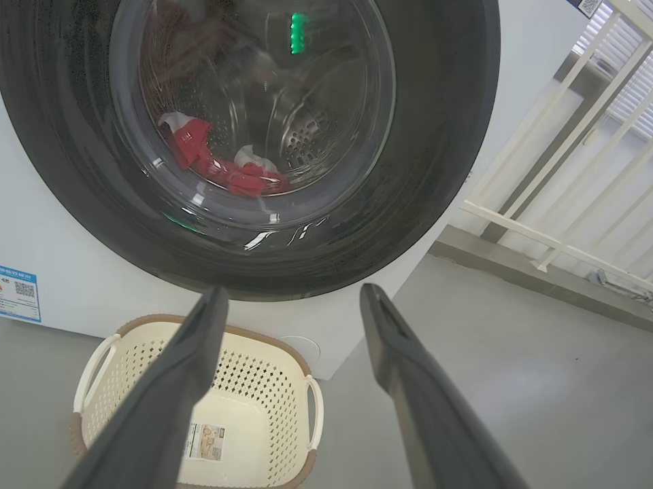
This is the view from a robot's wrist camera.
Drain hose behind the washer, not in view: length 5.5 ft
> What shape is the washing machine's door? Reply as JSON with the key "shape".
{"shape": "round"}
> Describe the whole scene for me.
A white front-loading washing machine with a dark round door has some red and white fabric inside its drum. A cream basket with a brown rim sits on the grey floor in front of it, between two dark gripper fingers and the left side of the view. On the right there's a white railing along a low ledge.
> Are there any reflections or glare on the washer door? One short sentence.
Yes, there are bright reflections on the door, including a green one near the top of the glass.
> Which is closest to the camera between the machine at (277, 319) and the point at (505, 79)?
point at (505, 79)
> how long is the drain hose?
5.5 ft
